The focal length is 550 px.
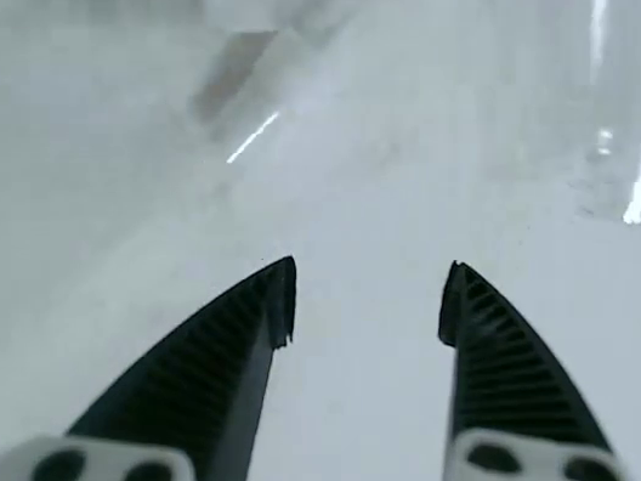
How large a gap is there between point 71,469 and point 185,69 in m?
0.125

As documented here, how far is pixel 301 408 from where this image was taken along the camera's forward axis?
23.6 cm

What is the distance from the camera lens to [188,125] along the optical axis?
0.572 ft

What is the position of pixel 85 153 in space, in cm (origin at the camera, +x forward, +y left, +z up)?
(17.1, 7.2, 2.7)

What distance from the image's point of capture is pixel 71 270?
0.607 ft

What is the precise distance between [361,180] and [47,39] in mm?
106

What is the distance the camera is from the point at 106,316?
196mm

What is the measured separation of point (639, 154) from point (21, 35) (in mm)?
224

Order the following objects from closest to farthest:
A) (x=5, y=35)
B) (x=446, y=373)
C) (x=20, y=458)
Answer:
(x=20, y=458), (x=5, y=35), (x=446, y=373)

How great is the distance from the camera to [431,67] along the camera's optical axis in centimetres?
18.4

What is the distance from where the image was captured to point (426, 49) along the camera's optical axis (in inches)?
7.11

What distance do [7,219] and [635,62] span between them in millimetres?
225

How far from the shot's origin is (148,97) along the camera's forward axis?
16.8cm

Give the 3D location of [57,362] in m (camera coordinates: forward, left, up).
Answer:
(0.200, 0.093, -0.043)

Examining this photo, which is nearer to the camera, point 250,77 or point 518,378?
point 518,378

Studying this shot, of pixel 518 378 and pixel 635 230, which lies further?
pixel 635 230

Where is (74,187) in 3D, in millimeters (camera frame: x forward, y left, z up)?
(174, 77, 17)

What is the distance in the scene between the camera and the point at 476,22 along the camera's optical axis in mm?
181

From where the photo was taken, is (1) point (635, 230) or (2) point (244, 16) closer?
(2) point (244, 16)

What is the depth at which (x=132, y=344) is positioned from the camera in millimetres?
204

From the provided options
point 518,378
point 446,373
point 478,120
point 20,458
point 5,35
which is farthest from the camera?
point 446,373

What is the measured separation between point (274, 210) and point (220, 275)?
31 millimetres

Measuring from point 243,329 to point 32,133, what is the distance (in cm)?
10.1
